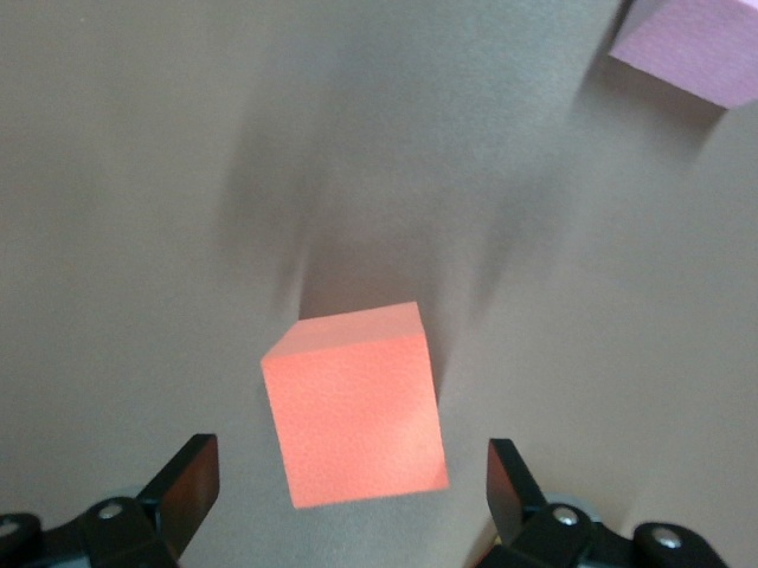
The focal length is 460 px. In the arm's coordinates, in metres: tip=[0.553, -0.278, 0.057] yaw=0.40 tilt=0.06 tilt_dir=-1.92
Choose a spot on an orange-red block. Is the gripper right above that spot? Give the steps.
Orange-red block: at (357, 407)
Spot straight below the gripper: (355, 455)
Error right in the picture ≈ 0.001 m
Error up in the picture ≈ 0.019 m
Picture right, in the arm's axes = (cos(yaw), sin(yaw)) = (cos(0.40), sin(0.40)) = (0.921, 0.389)
Picture up, in the arm's axes = (-sin(yaw), cos(yaw)) = (-0.389, 0.921)
Move = error right × picture right + error up × picture up = 0.001 × (0.921, 0.389) + 0.019 × (-0.389, 0.921) = (-0.006, 0.018) m
Target = tip + move = (0.553, -0.278) + (-0.006, 0.018) = (0.547, -0.260) m
Length of the move = √((-0.006)² + 0.018²) = 0.019 m
Lined up (within 0.02 m)? 0.019 < 0.02, so yes
